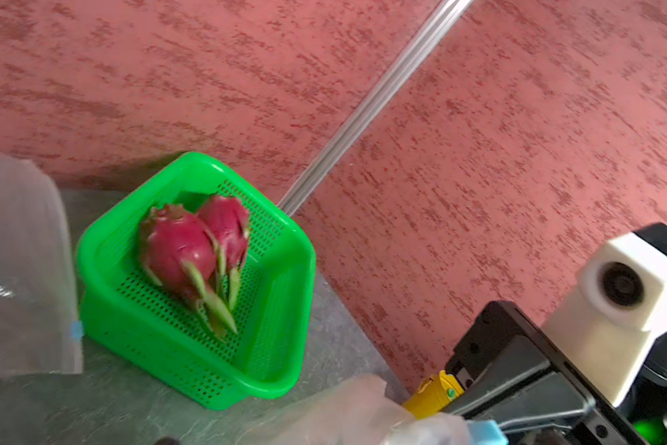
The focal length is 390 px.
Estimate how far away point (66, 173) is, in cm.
52.3
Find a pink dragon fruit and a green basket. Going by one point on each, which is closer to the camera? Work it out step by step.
Pink dragon fruit: at (180, 246), depth: about 49.0 cm
Green basket: at (134, 317), depth: about 36.0 cm
Compare the depths: 36.0 < 49.0
Answer: green basket
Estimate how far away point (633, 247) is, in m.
0.177
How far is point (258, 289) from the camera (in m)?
0.682
